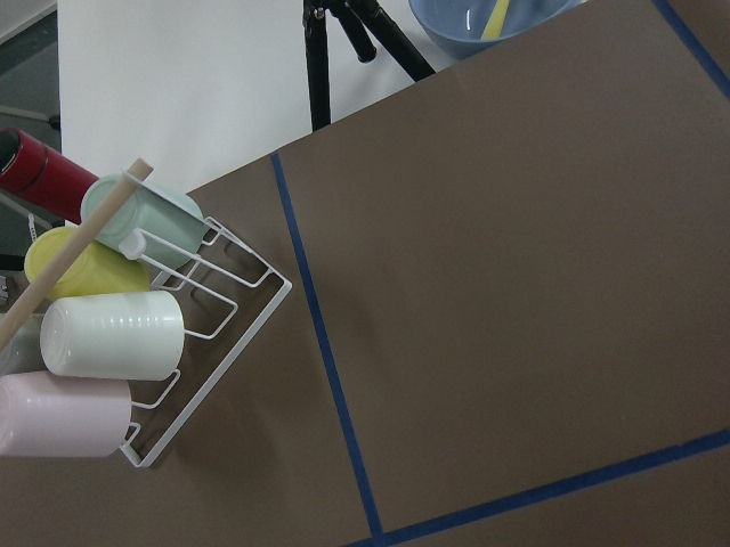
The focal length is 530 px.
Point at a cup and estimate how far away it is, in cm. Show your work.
Pixel: (122, 336)
Opposite edges: (112, 294), (112, 377)
Span in pixels = 377 - 294 = 83 px
True span ~ 6.4 cm
Distance = focal length * true span / span in pixels = 530 * 6.4 / 83 = 40.9 cm
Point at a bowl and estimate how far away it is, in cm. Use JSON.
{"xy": [454, 23], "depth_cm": 61.6}
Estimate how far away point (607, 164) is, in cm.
44.8
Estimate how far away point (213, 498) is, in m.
0.473
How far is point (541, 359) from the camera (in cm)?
41.8
